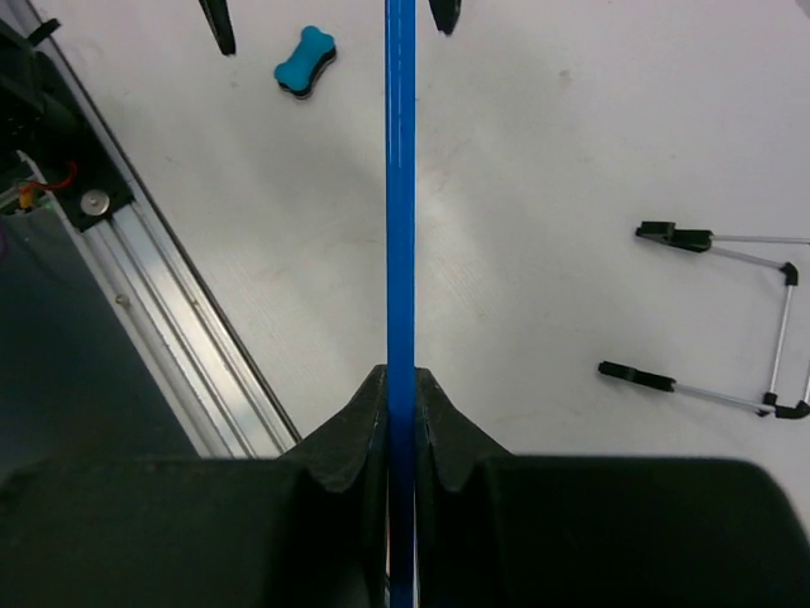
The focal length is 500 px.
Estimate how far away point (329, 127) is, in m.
0.532
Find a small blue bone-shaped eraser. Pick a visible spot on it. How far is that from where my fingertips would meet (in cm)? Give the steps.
Where the fingertips would meet: pixel (392, 365), depth ≈ 14.9 cm
Small blue bone-shaped eraser: pixel (296, 75), depth ≈ 51.6 cm
Forward = object depth - fingertip depth = 51.6 - 14.9 = 36.7 cm
Right of the fingertips ≈ -10.7 cm
Down from the fingertips ≈ -25.5 cm
Total distance = sqrt(forward^2 + right^2 + down^2) = sqrt(36.7^2 + (-10.7)^2 + (-25.5)^2) = 46.0 cm
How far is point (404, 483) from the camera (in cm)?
11.2
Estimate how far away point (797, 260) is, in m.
0.507
